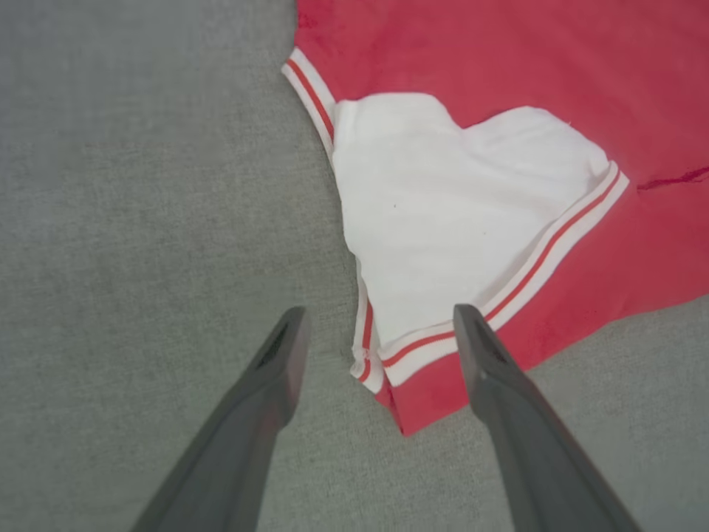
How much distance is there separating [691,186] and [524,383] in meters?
0.228

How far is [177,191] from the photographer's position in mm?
179

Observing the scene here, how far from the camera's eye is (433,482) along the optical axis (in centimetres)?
18.5

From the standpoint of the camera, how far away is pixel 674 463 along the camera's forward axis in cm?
20.6

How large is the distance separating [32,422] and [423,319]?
0.180 meters

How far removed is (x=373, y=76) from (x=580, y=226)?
0.138 m

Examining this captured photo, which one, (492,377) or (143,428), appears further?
(143,428)

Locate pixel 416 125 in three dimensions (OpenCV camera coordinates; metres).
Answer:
(0.032, -0.073, 0.184)

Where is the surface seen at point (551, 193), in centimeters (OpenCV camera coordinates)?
(10.6, -3.9, 18.6)

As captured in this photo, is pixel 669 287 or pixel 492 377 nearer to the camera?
pixel 492 377

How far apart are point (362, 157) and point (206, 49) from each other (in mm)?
99

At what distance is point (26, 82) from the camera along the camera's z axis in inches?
7.08

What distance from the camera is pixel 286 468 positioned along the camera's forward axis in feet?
0.580

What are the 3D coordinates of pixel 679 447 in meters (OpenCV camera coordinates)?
(0.202, 0.114, 0.205)

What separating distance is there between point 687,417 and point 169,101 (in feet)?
1.138

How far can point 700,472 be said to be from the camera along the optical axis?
0.210m

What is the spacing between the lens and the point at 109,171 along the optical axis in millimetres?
177

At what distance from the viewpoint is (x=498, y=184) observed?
18.4cm

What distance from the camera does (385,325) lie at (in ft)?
0.565

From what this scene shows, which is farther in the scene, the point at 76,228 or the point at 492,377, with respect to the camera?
the point at 76,228

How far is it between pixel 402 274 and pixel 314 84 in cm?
10.5
